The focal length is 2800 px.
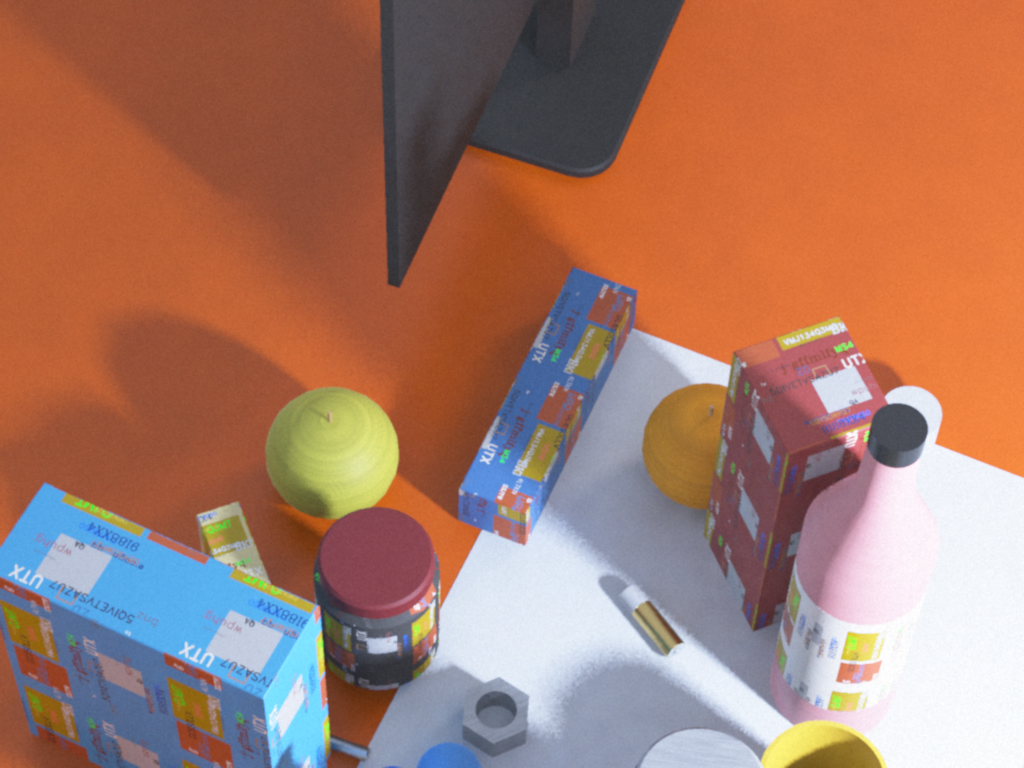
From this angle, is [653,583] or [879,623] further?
[653,583]

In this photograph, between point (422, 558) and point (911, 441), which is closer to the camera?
point (911, 441)

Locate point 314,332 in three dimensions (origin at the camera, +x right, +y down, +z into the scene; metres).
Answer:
(-0.130, -0.034, 1.846)

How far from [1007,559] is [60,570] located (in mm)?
610

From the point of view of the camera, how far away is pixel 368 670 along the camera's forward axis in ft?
5.51

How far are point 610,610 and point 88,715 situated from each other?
333mm

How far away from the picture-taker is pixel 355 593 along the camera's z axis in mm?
1623

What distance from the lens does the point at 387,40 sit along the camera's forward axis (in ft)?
5.17

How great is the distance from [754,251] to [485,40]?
0.24 metres

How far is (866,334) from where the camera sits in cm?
185.5

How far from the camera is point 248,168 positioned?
1.92 metres

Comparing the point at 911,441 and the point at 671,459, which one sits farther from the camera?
the point at 671,459

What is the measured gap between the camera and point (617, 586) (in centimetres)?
174.9

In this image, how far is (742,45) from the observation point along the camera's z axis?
6.511 ft

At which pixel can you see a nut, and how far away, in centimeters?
[501, 698], 169.3 centimeters

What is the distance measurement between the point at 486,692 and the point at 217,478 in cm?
23.5

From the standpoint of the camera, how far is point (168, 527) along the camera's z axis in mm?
1765

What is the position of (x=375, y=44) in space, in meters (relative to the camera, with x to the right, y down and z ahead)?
(-0.096, -0.240, 1.978)
